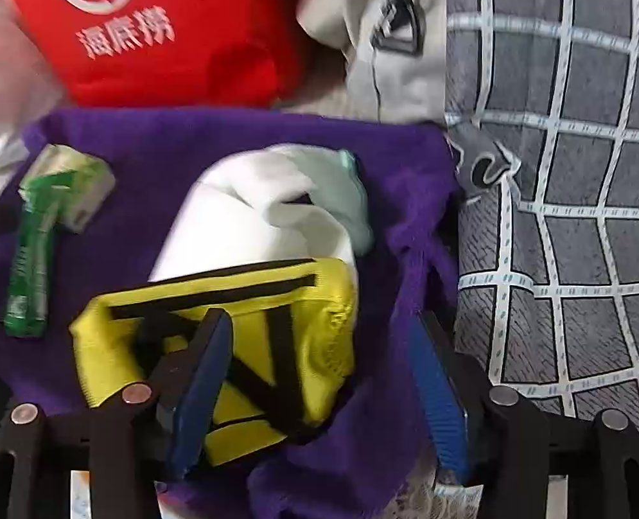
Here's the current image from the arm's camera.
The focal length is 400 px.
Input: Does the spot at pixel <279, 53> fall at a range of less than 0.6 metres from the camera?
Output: yes
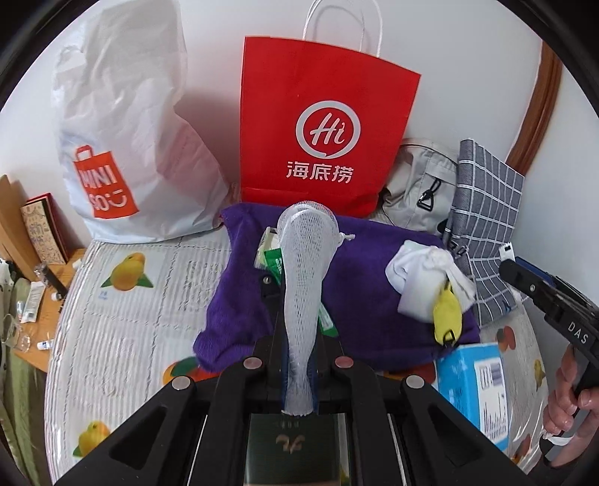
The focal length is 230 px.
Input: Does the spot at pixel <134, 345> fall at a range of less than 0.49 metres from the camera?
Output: yes
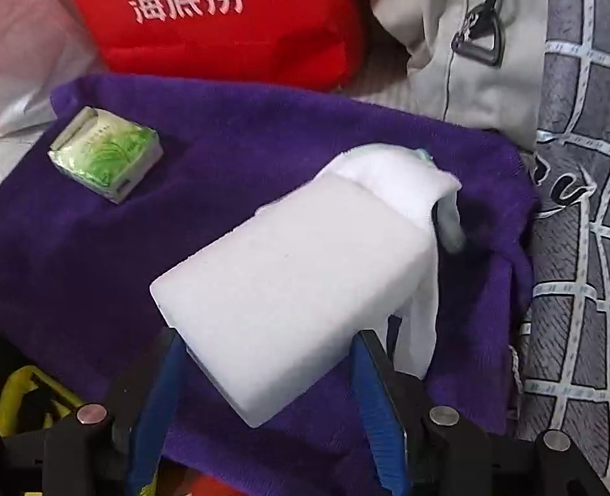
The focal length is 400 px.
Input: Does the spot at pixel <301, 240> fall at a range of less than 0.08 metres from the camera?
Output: no
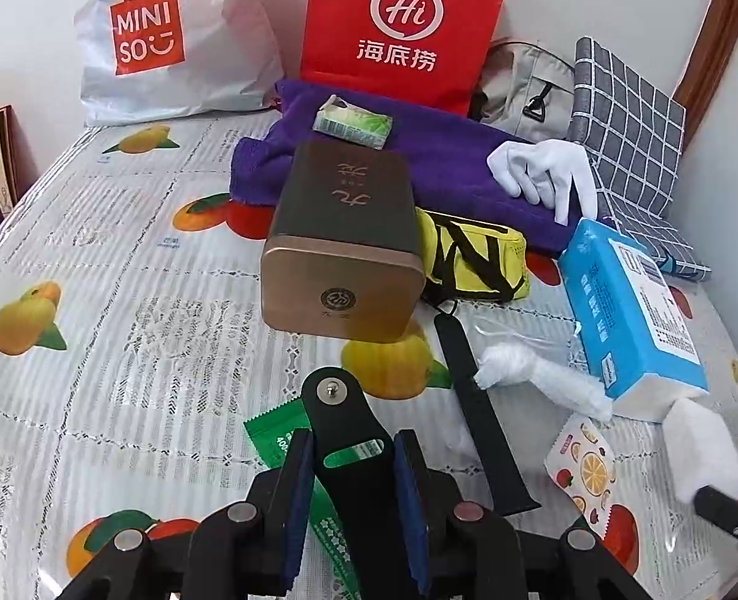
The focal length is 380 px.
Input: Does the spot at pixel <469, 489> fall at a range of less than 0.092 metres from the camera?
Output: no
